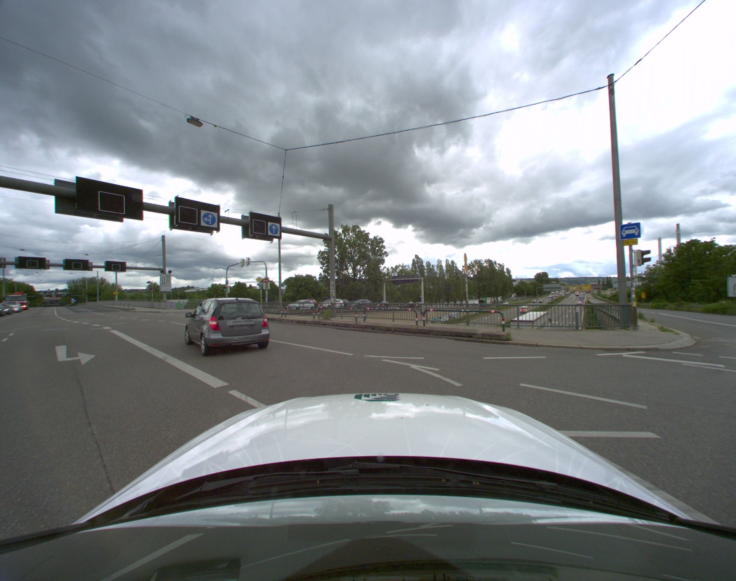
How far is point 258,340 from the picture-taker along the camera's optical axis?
7.50m

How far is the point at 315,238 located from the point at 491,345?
1330 cm

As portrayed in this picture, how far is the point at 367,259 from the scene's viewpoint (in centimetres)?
6569

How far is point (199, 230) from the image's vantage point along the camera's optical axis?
1291 centimetres

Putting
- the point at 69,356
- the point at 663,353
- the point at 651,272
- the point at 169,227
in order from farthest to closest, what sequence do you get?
the point at 651,272 → the point at 169,227 → the point at 69,356 → the point at 663,353

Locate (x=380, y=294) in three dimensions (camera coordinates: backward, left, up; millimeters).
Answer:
(-74164, -1869, -1567)

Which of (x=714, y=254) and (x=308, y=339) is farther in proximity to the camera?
(x=714, y=254)

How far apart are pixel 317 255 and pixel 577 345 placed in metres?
60.1

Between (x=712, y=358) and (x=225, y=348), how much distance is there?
37.9 feet

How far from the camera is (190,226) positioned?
1237cm

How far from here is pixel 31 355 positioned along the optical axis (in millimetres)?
8454

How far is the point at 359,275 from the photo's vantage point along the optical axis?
206 feet

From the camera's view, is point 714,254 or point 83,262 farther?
point 714,254

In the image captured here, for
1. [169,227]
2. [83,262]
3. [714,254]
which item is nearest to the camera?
[169,227]

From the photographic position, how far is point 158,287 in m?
37.3

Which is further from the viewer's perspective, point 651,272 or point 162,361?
point 651,272

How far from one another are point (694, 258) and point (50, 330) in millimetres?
80106

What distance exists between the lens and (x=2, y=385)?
212 inches

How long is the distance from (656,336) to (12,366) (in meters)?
18.7

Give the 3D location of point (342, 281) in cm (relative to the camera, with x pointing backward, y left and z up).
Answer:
(-7087, 787, 179)

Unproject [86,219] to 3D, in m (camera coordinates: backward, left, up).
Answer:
(-10.54, 10.97, 2.64)

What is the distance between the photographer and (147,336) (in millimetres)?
12347

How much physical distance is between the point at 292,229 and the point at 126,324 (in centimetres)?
1374
